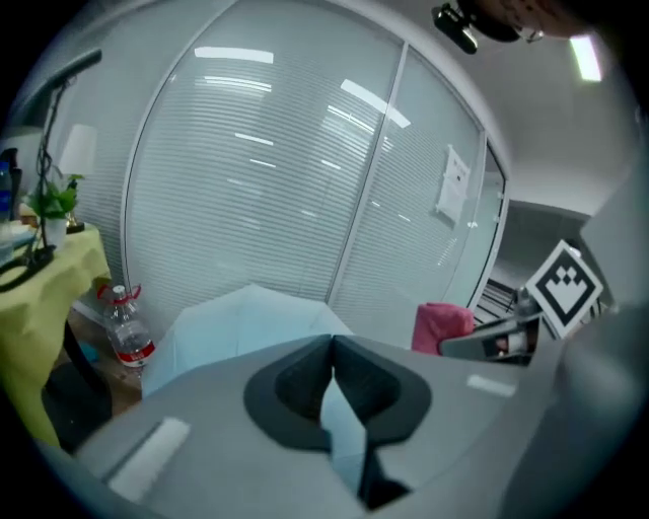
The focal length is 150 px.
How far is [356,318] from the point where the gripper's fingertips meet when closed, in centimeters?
94.0

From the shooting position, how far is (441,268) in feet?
3.820

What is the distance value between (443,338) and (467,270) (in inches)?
76.91

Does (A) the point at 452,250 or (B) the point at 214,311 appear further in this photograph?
(A) the point at 452,250

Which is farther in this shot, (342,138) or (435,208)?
(435,208)

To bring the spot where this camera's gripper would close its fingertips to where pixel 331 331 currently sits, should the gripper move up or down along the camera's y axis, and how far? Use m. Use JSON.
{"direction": "down", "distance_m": 0.209}

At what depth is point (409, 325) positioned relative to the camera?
1217 millimetres

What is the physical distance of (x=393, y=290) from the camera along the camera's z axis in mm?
1010

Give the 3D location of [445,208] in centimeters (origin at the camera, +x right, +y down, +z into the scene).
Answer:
(89.8, -38.3, 95.6)

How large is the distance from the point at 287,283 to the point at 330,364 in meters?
0.684

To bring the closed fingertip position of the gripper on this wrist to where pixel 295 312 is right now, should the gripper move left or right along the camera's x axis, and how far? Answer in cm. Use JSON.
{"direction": "left", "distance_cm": 12.2}

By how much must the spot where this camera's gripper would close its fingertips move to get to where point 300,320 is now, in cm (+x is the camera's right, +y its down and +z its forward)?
(-9.8, 16.1, 39.1)

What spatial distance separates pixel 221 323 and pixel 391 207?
94.9cm

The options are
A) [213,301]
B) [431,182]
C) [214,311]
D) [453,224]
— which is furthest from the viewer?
[453,224]

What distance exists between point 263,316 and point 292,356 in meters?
0.451

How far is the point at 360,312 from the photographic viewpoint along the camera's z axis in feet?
3.157

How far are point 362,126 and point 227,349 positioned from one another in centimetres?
106.6

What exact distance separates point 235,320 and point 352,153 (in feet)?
2.794

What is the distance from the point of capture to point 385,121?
63.4 centimetres

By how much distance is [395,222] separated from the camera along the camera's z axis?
2.790ft

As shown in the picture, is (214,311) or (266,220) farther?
(266,220)

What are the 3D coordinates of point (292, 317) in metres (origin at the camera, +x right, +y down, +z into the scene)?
(-0.117, 0.203, 0.499)

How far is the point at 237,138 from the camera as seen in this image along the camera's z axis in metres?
0.489

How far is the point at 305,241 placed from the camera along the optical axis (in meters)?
0.722

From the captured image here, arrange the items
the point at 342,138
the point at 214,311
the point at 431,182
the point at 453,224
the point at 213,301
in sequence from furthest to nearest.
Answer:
the point at 453,224, the point at 431,182, the point at 342,138, the point at 213,301, the point at 214,311

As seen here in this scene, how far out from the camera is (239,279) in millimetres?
667

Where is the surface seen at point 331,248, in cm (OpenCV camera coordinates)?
(2.2, -5.1, 77.4)
